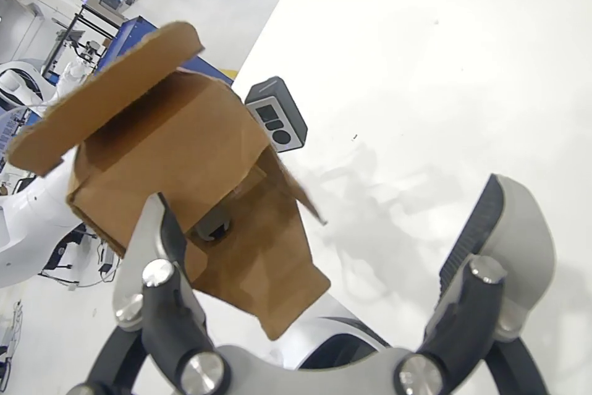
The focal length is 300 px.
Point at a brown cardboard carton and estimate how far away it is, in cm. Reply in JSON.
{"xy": [149, 127], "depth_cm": 12.4}
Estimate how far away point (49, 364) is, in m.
2.714
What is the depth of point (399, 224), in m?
0.354
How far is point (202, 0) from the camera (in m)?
4.284
